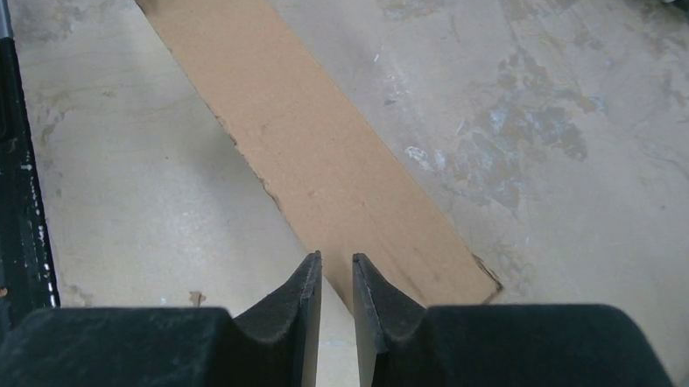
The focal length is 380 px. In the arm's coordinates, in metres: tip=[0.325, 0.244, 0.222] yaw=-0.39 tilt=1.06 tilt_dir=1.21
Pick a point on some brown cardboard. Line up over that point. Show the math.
Brown cardboard: pixel (352, 200)
Going straight down, the gripper lands at: (340, 253)
Gap right in the image ≈ 0.005 m
Gap up in the image ≈ 0.024 m
Image right, in the arm's axes = (cos(yaw), sin(yaw)) = (cos(-0.39), sin(-0.39)) = (0.925, -0.380)
Image up, in the arm's axes = (-sin(yaw), cos(yaw)) = (0.380, 0.925)
Move = gap right · image right + gap up · image up = 0.005 · (0.925, -0.380) + 0.024 · (0.380, 0.925) = (0.014, 0.020) m
Goal = tip + move = (0.325, 0.244) + (0.014, 0.020) = (0.339, 0.264) m
Distance to move = √(0.014² + 0.020²) = 0.024 m
Lined up before moving (within 0.02 m)? 0.024 ≥ 0.02, so no
